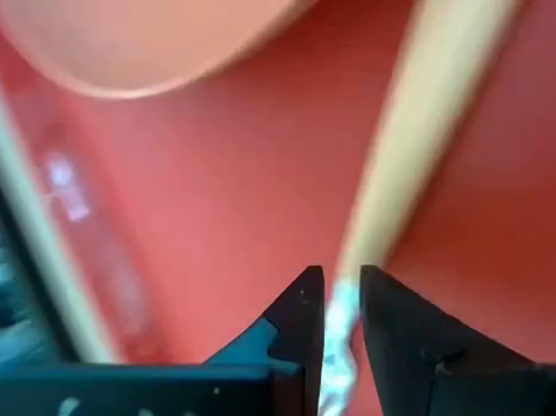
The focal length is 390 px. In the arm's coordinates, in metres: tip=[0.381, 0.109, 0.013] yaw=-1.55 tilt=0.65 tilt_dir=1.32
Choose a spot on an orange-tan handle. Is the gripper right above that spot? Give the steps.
Orange-tan handle: pixel (426, 133)
Spot straight below the gripper: (371, 274)
Offset right in the image ≈ 0.018 m
Offset up in the image ≈ 0.043 m
Image right, in the arm's axes = (cos(yaw), sin(yaw)) = (cos(-1.55), sin(-1.55)) = (0.021, -1.000)
Image up, in the arm's axes = (-sin(yaw), cos(yaw)) = (1.000, 0.021)
Move = offset right × image right + offset up × image up = 0.018 × (0.021, -1.000) + 0.043 × (1.000, 0.021) = (0.043, -0.017) m
Target = tip + move = (0.381, 0.109) + (0.043, -0.017) = (0.424, 0.092) m
Distance to move = √(0.043² + (-0.017)²) = 0.046 m
Lined up (within 0.02 m)? 0.046 ≥ 0.02, so no
